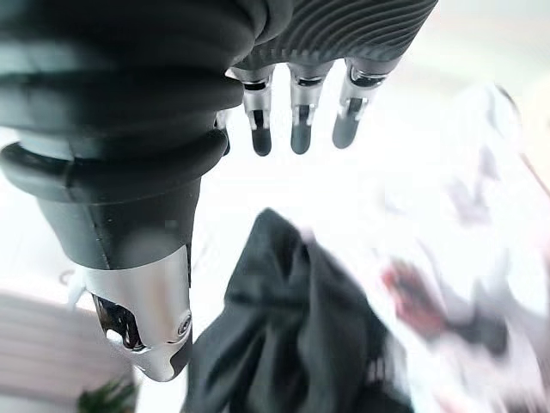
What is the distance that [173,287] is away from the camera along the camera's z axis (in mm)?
81

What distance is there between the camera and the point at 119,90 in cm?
4.8

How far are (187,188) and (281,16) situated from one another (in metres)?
0.05

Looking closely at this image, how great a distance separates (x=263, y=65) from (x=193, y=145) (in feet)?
0.19

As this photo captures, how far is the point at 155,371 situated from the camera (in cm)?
9.5

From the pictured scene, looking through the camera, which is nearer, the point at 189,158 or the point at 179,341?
the point at 189,158

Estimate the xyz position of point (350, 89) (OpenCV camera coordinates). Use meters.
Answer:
(0.045, -0.066, 0.139)

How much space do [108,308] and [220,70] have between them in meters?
0.07

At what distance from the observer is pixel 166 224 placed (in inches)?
2.72

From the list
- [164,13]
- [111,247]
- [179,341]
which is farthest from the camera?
[179,341]

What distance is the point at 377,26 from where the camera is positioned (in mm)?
83

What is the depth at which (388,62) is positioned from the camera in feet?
0.35

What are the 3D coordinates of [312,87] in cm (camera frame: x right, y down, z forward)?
(2.7, -7.1, 14.6)

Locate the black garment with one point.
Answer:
[292,345]

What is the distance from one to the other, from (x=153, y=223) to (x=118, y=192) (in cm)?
1.3

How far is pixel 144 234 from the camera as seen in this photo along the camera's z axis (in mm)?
68

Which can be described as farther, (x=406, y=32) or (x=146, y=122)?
(x=406, y=32)

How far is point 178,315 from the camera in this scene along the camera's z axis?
3.46 inches
